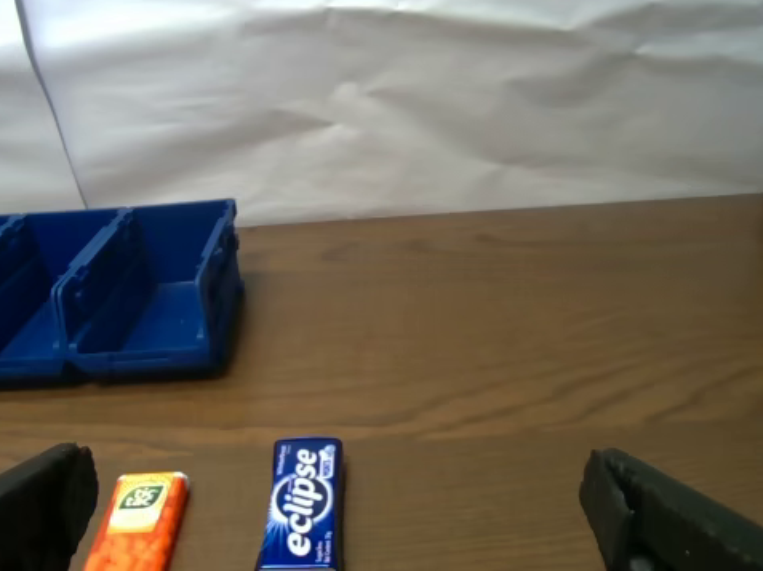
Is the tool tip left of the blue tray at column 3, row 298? no
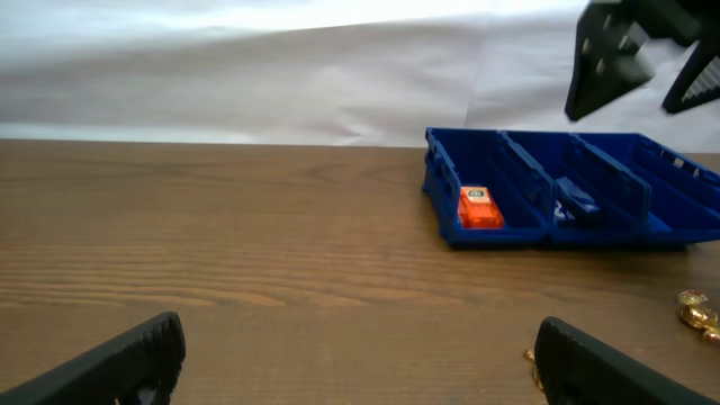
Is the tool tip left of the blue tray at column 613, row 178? yes
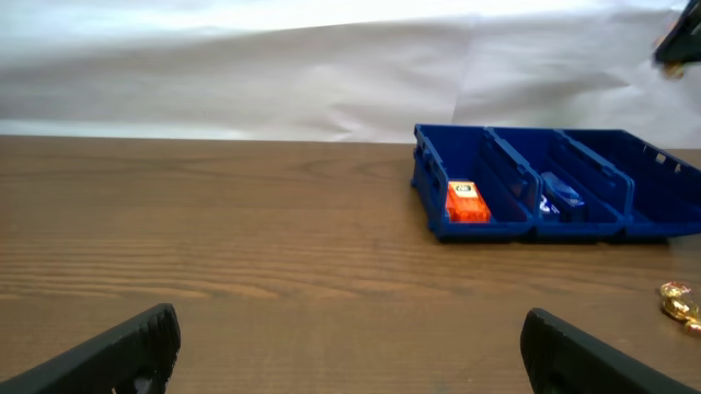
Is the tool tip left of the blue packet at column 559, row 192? yes
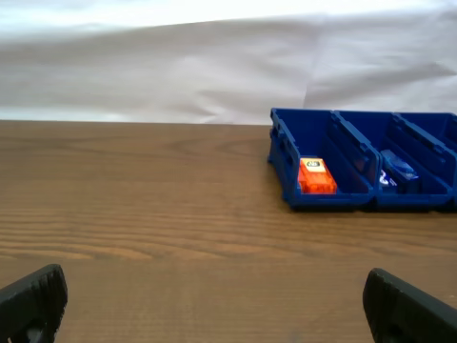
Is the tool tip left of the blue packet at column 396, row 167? yes
